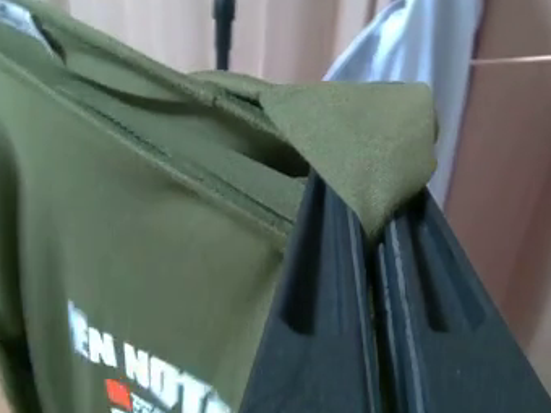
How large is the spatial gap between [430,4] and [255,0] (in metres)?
0.501

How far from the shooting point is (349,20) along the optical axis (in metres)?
0.753

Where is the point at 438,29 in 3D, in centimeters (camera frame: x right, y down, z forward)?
(14.0, -15.2, 43.8)

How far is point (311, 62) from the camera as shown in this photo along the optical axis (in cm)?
80.5

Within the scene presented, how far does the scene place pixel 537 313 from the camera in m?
0.774

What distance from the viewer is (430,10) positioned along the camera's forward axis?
1.392 feet

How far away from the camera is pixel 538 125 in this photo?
65.1cm

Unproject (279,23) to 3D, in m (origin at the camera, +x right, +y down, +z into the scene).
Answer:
(0.007, -0.285, 0.815)

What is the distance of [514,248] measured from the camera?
757 millimetres

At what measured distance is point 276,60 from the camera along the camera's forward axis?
85.9 cm

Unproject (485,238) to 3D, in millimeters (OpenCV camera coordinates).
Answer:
(314, 49, 765)

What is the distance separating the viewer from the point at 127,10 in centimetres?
113.8

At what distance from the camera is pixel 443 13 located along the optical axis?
0.438m

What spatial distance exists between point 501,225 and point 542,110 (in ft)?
0.601
